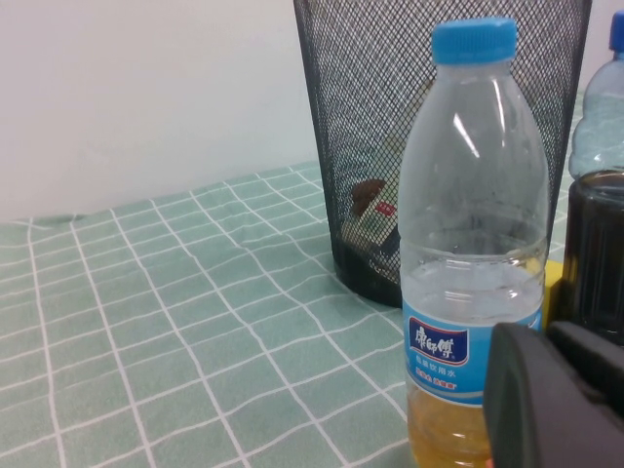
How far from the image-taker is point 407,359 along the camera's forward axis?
289mm

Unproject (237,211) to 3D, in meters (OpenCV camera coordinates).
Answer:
(-0.082, -0.036, 0.681)

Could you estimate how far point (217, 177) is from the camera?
0.784 metres

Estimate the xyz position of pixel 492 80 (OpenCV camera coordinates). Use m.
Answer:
(0.070, -0.062, 0.225)

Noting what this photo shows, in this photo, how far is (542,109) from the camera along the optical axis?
397 mm

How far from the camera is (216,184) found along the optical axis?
774 mm

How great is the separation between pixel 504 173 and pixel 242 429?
8.75 inches

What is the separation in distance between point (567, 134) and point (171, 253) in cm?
38.0

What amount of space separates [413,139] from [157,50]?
523 mm

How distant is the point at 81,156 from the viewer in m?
0.698

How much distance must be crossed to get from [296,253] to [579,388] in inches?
19.05

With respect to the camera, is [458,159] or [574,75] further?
[574,75]

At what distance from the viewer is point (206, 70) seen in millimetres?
721

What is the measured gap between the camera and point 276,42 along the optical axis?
745mm

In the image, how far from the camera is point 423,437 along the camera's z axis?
298 millimetres

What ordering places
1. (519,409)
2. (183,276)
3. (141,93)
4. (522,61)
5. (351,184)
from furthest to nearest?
(141,93)
(183,276)
(351,184)
(522,61)
(519,409)

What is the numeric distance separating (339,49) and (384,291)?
0.604ft

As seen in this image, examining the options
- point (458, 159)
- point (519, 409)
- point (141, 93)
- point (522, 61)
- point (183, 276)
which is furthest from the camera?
point (141, 93)

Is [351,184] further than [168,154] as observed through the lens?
No

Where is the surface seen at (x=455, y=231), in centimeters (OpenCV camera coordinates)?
(6.0, -0.4, 24.1)

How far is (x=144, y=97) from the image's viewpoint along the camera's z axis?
27.64 inches

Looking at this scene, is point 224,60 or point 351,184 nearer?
point 351,184

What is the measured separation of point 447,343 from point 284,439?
0.444 ft
